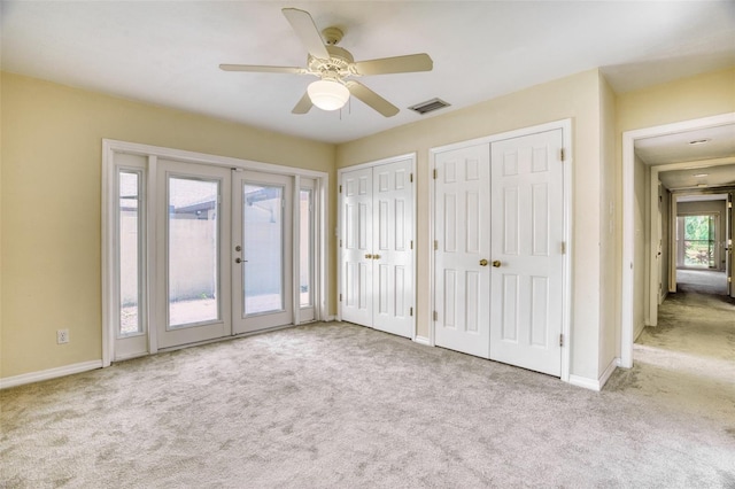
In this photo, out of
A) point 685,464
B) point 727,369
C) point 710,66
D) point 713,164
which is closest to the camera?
point 685,464

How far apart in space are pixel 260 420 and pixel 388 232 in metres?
2.62

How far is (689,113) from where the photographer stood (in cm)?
276

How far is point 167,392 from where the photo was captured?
2641 mm

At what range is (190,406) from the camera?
241 cm

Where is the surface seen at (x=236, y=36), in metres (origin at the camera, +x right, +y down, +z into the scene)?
(-0.86, -1.36, 2.25)

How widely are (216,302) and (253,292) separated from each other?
1.46ft

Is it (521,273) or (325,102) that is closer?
(325,102)

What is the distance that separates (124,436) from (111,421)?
0.26 metres

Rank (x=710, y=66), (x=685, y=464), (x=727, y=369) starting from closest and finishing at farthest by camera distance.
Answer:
(x=685, y=464)
(x=710, y=66)
(x=727, y=369)

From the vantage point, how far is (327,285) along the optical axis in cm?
489

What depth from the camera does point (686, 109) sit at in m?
2.78

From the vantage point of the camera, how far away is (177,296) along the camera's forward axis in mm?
3725

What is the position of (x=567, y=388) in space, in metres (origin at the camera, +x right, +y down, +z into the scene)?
(1.57, 1.13, 2.70)

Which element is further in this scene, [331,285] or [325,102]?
[331,285]

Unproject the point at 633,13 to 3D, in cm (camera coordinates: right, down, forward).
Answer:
(153, -133, 198)

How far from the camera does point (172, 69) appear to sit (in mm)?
2699

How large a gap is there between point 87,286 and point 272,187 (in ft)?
7.13

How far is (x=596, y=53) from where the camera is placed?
7.98ft

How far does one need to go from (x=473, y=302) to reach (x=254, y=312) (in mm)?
2627

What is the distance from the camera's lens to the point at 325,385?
277 centimetres

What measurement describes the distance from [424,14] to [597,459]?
2.66m

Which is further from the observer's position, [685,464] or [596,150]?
[596,150]
